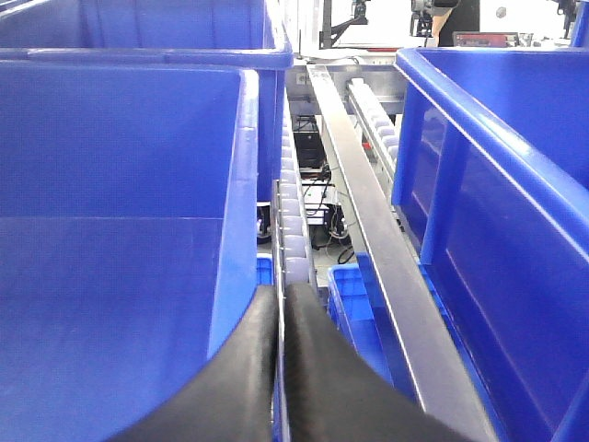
**Tell me how far it is between the spot at (502,108) and the roller track seen at (294,221).
A) 5 cm
B) 14 cm
C) 8 cm
D) 25 cm**
D) 25 cm

**depth of the spot at (188,222)
A) 47 cm
B) 19 cm
C) 30 cm
D) 12 cm**
A) 47 cm

**What is the distance between the camera and the roller track seen at (294,221)?
A) 93 cm
B) 51 cm**
B) 51 cm

**depth from camera for the spot at (502,108)
A) 80 cm
B) 137 cm
C) 47 cm**
C) 47 cm

